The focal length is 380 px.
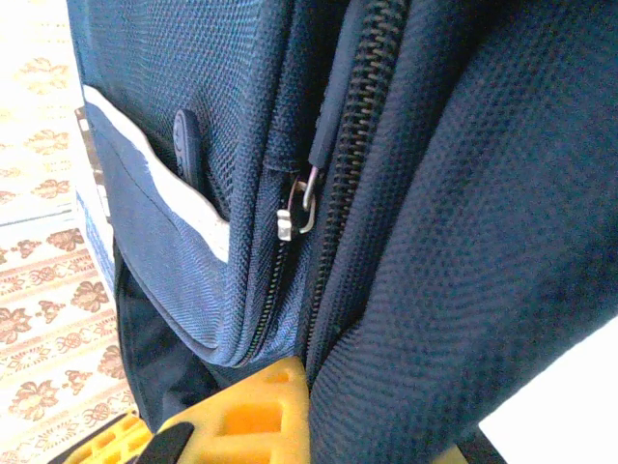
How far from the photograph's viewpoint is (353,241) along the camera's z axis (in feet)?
0.202

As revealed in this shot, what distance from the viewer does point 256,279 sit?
81 mm

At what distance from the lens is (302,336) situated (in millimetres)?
80

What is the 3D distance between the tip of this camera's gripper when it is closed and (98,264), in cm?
66.9

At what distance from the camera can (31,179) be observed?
66.0 centimetres

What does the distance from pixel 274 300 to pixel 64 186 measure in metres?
0.799

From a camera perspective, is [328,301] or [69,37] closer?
[328,301]

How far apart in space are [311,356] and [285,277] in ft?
0.058

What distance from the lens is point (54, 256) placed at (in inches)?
29.43

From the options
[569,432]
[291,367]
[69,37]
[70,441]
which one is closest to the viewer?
[291,367]

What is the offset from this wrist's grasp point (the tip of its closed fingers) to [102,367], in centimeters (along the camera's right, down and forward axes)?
(-39.6, 22.1, 61.2)

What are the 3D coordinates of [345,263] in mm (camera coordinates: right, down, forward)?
(6, 5, 64)

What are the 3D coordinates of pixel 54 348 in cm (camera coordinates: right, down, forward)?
(-47.1, 21.3, 68.2)

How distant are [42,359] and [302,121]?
0.807 meters

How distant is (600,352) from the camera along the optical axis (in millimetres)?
120

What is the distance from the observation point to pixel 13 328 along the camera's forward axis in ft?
2.182

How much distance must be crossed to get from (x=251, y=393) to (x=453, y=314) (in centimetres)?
4.3

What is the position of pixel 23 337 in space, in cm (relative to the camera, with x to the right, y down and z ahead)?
(-51.5, 18.9, 66.6)

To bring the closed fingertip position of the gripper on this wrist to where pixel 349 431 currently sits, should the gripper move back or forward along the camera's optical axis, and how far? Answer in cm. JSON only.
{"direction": "back", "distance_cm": 3.4}

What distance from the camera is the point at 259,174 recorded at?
72 mm

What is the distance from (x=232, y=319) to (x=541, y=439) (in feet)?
0.436

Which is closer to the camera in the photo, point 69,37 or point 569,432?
point 569,432

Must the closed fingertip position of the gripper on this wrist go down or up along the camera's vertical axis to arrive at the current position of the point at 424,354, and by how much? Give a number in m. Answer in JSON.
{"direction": "up", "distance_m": 0.019}

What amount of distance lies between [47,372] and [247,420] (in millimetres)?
779

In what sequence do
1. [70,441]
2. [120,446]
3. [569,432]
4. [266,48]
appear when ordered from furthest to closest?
[70,441]
[120,446]
[569,432]
[266,48]

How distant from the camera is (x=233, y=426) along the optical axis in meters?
0.064

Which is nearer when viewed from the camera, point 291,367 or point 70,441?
point 291,367
